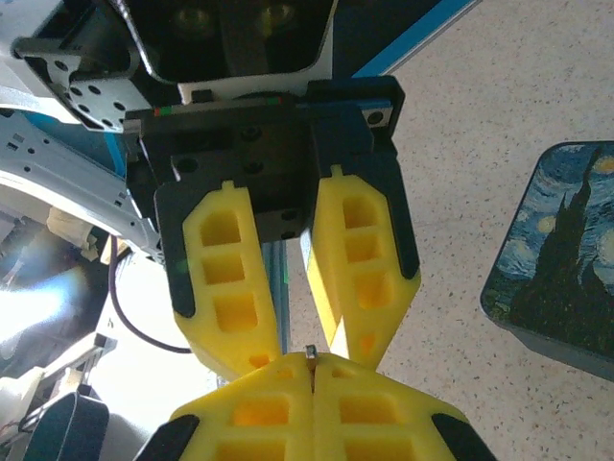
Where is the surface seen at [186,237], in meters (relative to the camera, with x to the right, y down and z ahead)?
(-0.034, 0.001, 0.104)

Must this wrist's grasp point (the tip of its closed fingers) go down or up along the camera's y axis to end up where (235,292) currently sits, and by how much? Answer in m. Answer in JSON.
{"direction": "up", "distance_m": 0.019}

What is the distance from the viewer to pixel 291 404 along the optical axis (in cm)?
6.8

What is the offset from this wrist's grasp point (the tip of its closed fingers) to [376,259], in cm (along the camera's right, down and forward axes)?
(1.9, -2.7, 1.8)

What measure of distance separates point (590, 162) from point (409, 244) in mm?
188

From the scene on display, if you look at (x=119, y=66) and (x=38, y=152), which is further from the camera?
(x=38, y=152)

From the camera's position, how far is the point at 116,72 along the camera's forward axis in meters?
0.19

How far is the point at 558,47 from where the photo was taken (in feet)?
1.25

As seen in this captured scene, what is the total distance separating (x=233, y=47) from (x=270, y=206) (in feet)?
0.21

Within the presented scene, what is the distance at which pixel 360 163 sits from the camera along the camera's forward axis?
0.12m

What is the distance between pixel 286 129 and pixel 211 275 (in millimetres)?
52

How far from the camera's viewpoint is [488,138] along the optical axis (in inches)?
15.15

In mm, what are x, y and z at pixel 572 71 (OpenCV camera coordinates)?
(253, -156, 356)

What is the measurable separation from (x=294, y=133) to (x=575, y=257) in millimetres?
181

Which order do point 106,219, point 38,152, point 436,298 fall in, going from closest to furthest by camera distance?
1. point 436,298
2. point 38,152
3. point 106,219

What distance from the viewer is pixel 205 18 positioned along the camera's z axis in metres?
0.09

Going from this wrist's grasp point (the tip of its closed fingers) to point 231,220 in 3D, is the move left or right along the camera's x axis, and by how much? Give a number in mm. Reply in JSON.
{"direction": "left", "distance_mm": 24}

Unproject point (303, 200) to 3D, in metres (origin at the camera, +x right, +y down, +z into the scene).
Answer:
(-0.002, -0.013, 0.148)

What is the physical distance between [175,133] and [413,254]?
8.1 cm

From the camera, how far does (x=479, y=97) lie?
42.3cm

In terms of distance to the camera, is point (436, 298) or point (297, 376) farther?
point (436, 298)

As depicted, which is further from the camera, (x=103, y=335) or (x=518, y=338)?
(x=103, y=335)

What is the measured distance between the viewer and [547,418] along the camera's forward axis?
24.2cm

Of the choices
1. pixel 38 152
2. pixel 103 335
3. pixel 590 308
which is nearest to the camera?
pixel 590 308

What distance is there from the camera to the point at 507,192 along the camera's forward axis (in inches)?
13.43

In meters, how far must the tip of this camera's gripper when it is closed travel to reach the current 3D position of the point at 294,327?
0.36

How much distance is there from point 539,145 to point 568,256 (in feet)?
0.57
